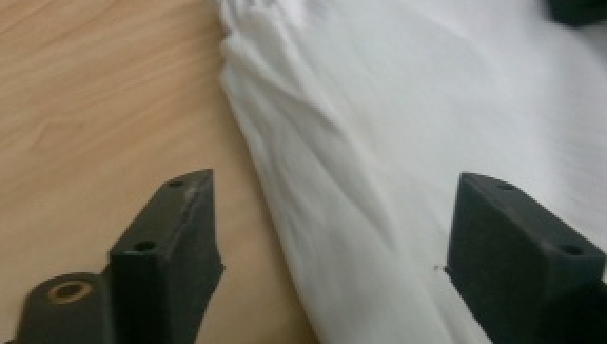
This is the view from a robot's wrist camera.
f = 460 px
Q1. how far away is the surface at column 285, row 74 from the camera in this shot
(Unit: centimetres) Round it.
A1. Depth: 18 cm.

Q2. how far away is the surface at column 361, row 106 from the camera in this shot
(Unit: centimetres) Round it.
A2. Depth: 18 cm.

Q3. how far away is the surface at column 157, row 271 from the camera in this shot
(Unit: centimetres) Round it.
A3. Depth: 7 cm.

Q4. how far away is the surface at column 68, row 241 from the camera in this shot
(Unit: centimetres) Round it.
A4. Depth: 16 cm.

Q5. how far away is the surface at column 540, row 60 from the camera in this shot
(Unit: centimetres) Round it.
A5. Depth: 21 cm.

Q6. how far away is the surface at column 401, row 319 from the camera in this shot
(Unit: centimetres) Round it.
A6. Depth: 14 cm.

